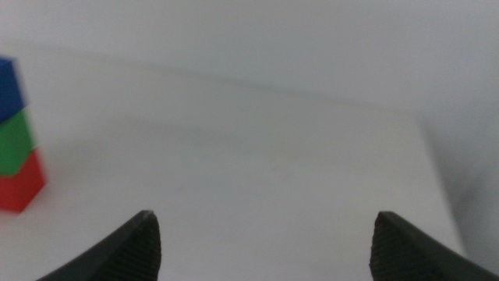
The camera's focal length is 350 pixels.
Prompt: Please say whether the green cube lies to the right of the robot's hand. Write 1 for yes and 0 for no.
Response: 0

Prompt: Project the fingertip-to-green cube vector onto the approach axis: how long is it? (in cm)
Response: Looks like 22.9 centimetres.

